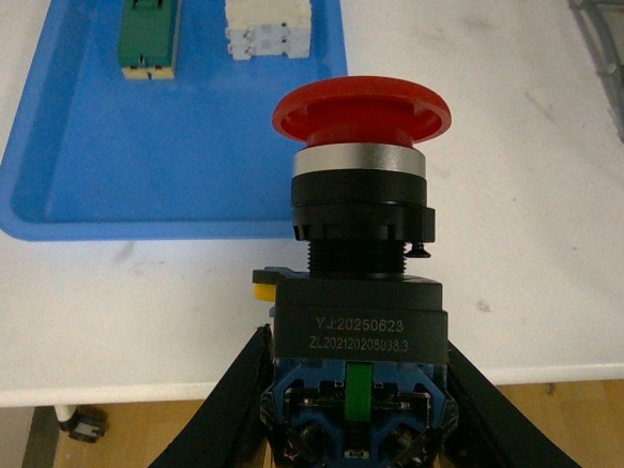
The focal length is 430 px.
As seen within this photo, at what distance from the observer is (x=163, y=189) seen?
34.1cm

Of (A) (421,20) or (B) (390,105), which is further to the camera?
(A) (421,20)

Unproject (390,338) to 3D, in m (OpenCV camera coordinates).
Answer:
(0.013, 0.018, 0.072)

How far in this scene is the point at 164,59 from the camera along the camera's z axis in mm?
364

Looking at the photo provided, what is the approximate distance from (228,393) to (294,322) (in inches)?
0.70

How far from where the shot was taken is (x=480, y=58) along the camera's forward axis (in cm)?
43.2

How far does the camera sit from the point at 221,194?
1.120 ft

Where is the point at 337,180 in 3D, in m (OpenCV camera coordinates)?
(0.005, -0.009, 0.076)

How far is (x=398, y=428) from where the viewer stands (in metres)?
0.07

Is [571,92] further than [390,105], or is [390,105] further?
[571,92]

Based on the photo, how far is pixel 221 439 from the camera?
6.5cm

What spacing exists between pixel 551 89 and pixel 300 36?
251 mm

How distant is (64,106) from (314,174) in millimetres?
362

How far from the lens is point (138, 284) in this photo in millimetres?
308

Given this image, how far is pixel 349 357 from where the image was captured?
0.237 ft

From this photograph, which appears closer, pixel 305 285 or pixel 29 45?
pixel 305 285

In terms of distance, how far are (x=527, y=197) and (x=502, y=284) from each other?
0.286 ft

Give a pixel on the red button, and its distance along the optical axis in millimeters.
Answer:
[361,117], 78 millimeters
